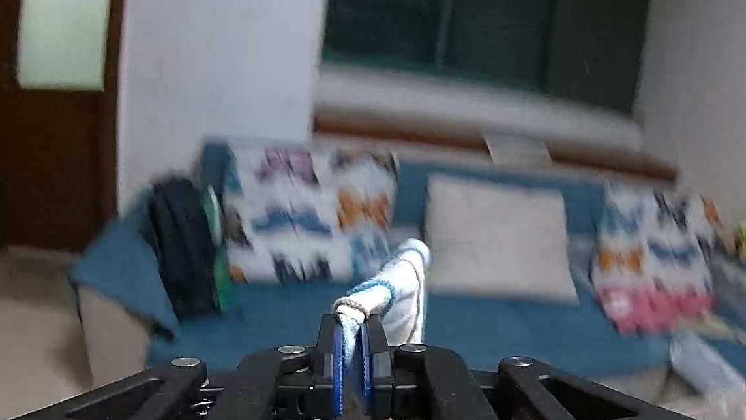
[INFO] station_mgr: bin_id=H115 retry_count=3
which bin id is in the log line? H115
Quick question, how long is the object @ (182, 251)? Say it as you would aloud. thirty-seven centimetres
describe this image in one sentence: A black gripper holds up a bunched white cloth with blue and brown stripes, with a couch and several cushions blurred in the room behind it.
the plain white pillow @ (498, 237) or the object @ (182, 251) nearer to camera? the object @ (182, 251)
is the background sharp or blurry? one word Blurry
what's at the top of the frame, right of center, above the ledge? a dark window
